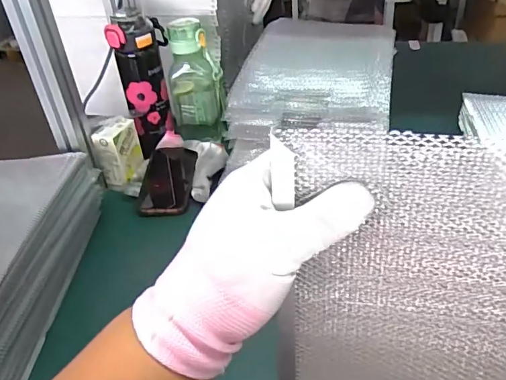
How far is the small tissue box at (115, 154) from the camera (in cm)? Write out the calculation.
Opposite edges: (105, 119), (126, 191)
Physical size ≈ 12.5 cm
Size in pixels = √((126 − 105)² + (191 − 119)²) = 75 px
Focal length ≈ 450 px
Depth = focal length × physical size / size in pixels = 450 × 12.5 / 75 = 75.0 cm
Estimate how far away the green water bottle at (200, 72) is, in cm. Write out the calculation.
Opposite edges: (193, 17), (197, 140)
Physical size ≈ 21.8 cm
Size in pixels = √((197 − 193)² + (140 − 17)²) = 123 px
Depth = focal length × physical size / size in pixels = 450 × 21.8 / 123 = 79.8 cm
